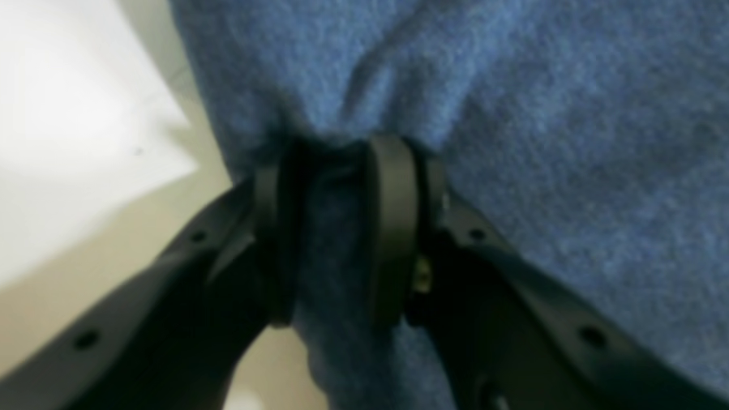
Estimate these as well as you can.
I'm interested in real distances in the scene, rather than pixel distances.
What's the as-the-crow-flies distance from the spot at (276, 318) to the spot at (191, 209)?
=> About 4.1 cm
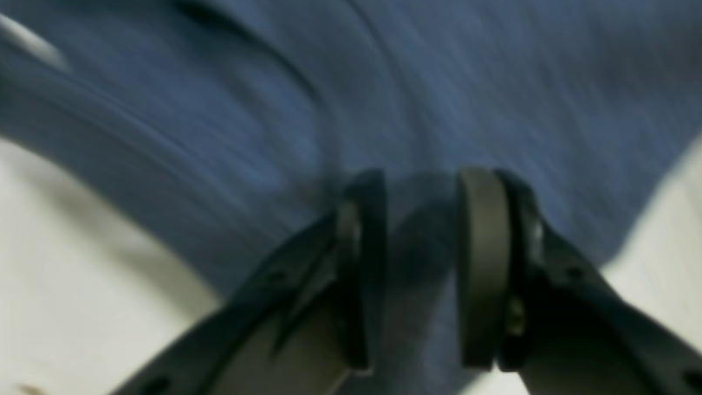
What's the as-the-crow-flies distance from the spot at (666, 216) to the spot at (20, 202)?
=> About 23.2 cm
